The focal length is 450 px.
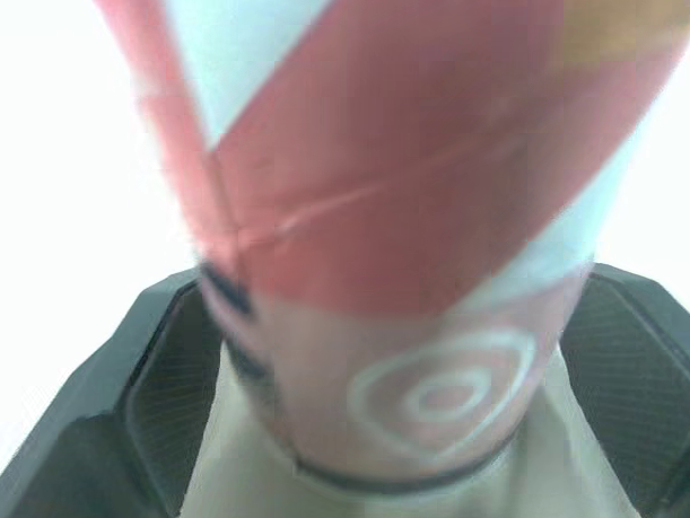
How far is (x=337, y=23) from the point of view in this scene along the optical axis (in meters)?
0.068

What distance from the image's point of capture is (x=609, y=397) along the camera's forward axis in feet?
0.231

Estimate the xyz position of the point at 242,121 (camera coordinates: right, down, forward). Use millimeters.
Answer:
(-14, -19, 62)

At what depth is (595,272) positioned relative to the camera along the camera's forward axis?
0.244 ft

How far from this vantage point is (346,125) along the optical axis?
0.055 m

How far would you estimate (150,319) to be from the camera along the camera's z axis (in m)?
0.066

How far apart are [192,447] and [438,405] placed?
40 millimetres

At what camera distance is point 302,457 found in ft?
0.249

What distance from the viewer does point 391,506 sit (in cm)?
7.4

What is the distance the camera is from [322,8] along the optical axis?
0.068 m

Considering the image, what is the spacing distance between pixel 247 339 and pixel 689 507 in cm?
6.7

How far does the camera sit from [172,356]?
0.216 feet

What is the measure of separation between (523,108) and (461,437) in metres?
0.051

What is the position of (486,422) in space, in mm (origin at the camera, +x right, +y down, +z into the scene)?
(23, 27, 72)

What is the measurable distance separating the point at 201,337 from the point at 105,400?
2.0 centimetres

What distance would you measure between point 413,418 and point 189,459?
0.119 ft

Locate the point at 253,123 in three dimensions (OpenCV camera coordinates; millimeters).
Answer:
(-12, -18, 61)
